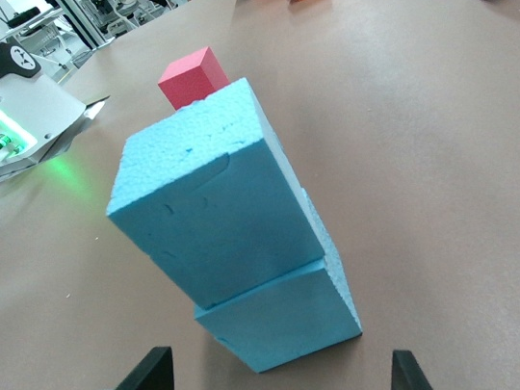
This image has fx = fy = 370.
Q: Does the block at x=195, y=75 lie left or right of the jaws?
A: left
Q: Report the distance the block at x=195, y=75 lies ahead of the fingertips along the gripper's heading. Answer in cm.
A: 28.2
